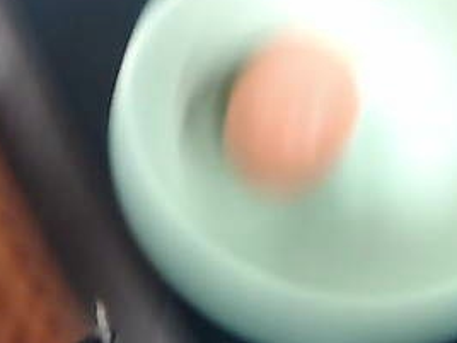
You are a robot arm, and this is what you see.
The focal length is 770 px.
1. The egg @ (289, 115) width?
0.044 m
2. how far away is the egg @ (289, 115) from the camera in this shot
0.254 m
